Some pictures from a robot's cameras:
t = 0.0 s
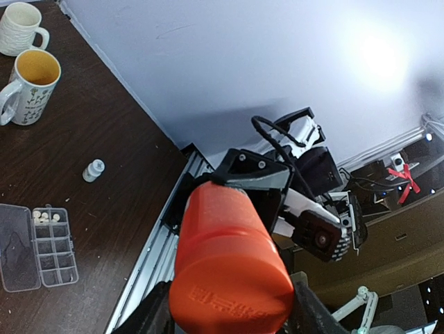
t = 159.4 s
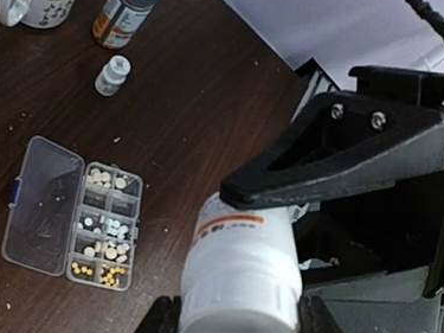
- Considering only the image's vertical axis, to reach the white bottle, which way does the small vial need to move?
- Down
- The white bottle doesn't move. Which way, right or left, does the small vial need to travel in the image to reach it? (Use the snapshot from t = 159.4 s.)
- Right
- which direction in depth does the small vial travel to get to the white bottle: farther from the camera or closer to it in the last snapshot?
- Closer
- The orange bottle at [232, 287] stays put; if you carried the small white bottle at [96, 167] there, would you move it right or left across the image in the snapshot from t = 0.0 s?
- Right
